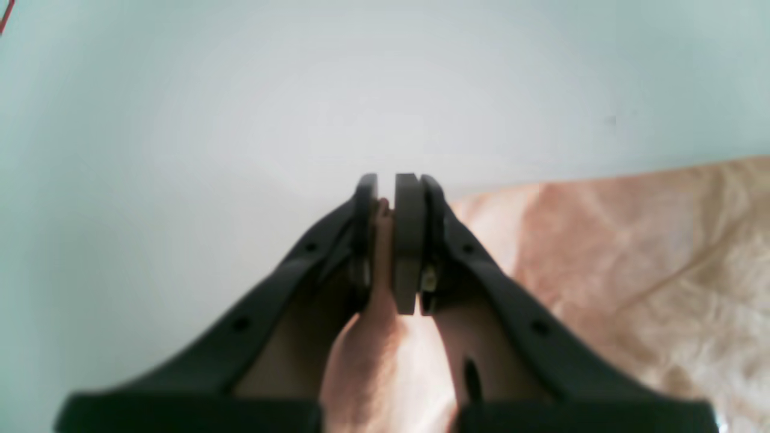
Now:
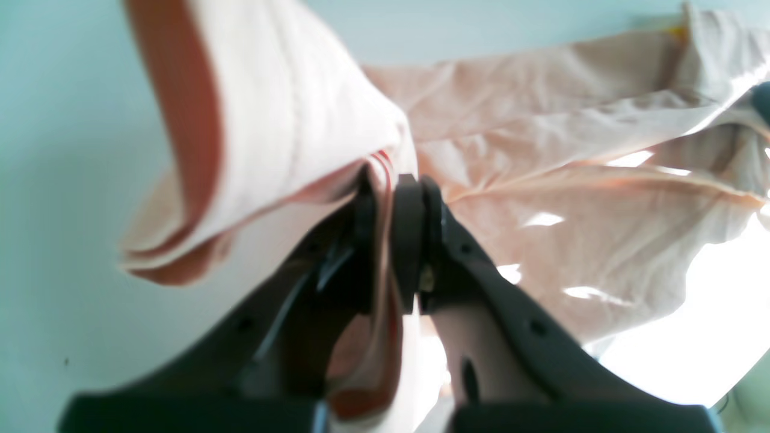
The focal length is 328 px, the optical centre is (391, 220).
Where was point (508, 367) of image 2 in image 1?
on the gripper
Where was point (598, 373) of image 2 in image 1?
on the gripper
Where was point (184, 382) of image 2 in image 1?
on the gripper
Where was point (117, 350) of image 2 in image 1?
out of view
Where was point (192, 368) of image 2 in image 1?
on the gripper
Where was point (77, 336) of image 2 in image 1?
out of view
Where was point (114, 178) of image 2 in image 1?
hidden
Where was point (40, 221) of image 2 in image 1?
hidden
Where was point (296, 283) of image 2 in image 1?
on the gripper
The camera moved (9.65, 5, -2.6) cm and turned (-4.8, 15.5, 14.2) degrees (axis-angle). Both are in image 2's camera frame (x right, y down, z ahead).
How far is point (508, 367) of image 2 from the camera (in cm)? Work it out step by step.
Match in image 1: it moves with the camera, so can't triangulate
Estimated depth ≈ 6.0 cm
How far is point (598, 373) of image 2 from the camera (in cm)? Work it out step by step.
Match in image 1: it moves with the camera, so can't triangulate
Estimated depth ≈ 5.3 cm
